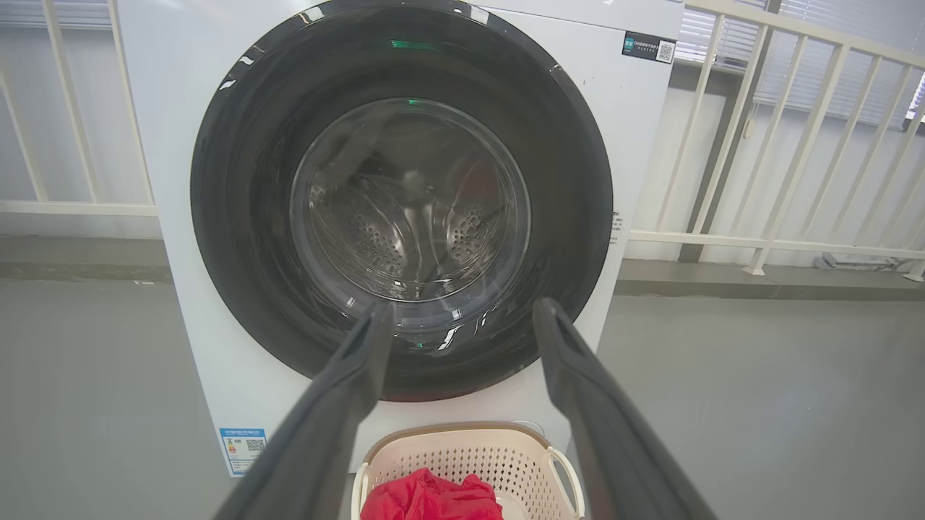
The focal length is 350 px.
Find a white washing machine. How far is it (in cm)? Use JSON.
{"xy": [396, 143], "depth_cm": 43.2}
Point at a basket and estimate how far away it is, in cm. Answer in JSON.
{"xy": [496, 450], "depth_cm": 61.4}
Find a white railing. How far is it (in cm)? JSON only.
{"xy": [782, 24], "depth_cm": 126.2}
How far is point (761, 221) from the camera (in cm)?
171.3
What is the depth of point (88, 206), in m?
1.181
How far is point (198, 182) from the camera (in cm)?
37.4
